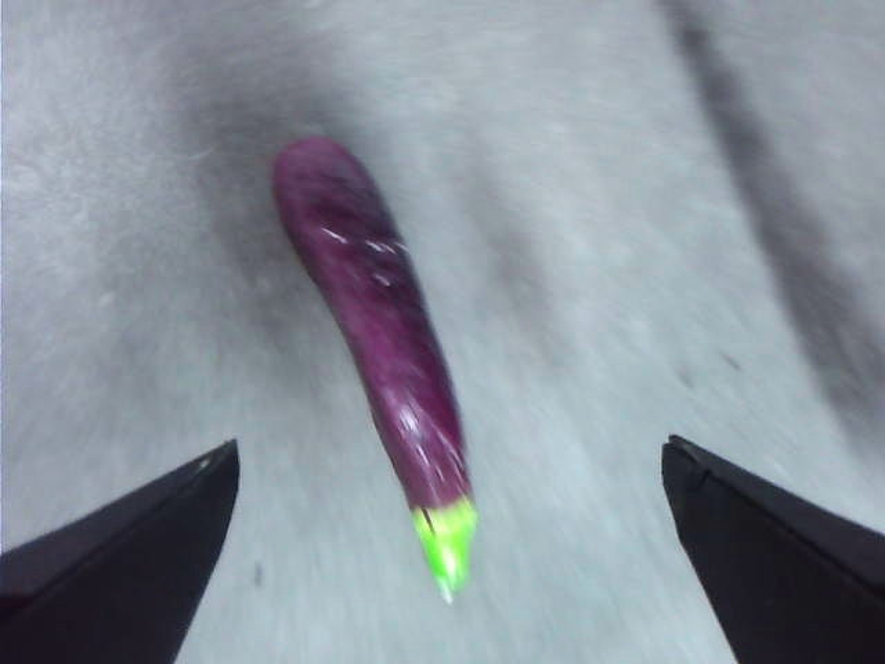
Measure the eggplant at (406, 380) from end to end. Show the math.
Physical size ≈ 15.8 cm
Edges: (303, 140), (472, 533)
Size in the image = √((472 - 303)² + (533 - 140)²) = 428 px
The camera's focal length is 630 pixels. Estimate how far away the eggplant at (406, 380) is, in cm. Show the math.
Depth = focal length · physical size / size in the image = 630 · 15.8 / 428 = 23.3 cm
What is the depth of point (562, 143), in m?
0.289
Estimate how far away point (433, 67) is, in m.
0.284
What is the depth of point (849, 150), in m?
0.316
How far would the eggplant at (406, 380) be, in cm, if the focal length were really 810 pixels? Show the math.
Depth = focal length · physical size / size in the image = 810 · 15.8 / 428 = 29.9 cm
